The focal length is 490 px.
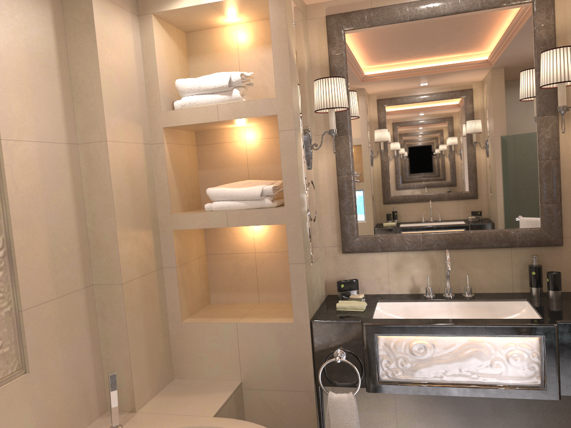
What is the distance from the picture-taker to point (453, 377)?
2.22 meters

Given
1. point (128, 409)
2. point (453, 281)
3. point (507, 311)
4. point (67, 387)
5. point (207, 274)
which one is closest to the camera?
point (67, 387)

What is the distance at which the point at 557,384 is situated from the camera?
209 centimetres

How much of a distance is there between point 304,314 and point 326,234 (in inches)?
23.4

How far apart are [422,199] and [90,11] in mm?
1851

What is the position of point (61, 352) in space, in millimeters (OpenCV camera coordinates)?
(-925, 571, 2037)

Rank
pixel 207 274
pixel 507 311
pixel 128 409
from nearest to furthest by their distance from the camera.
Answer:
1. pixel 128 409
2. pixel 507 311
3. pixel 207 274

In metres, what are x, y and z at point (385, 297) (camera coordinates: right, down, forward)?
(0.54, 0.46, 2.71)

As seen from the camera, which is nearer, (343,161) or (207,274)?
(343,161)

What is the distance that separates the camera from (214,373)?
8.39 ft

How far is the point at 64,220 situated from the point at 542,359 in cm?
212

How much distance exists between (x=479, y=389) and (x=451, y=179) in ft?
3.46

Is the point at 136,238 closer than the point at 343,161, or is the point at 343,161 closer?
the point at 136,238

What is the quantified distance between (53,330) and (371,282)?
5.38 ft

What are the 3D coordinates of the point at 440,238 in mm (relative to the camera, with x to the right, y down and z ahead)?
(830, 133, 2644)

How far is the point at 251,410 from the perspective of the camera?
2523 mm

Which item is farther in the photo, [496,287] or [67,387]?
[496,287]

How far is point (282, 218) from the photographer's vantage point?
2.38 metres

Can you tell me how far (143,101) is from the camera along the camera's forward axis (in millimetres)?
2477

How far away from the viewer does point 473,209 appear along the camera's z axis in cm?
261

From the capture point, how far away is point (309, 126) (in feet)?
8.38

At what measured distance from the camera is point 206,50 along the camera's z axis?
279cm

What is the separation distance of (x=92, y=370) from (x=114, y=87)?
4.20ft
